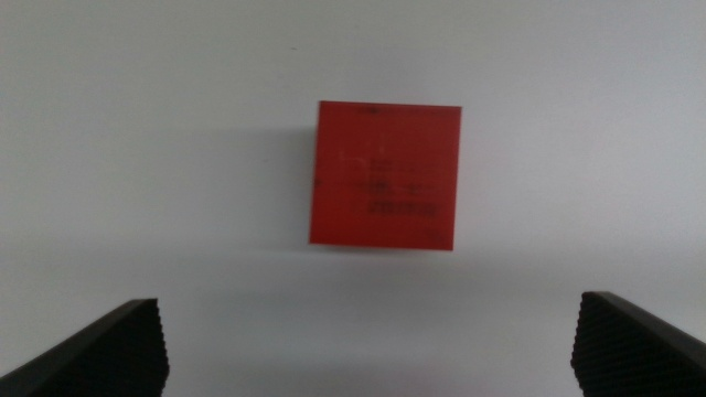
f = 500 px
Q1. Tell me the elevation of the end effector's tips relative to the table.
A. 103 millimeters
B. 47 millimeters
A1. A

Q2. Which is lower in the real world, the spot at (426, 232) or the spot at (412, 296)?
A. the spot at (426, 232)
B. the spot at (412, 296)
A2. B

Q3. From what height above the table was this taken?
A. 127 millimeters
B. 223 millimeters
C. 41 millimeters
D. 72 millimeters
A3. B

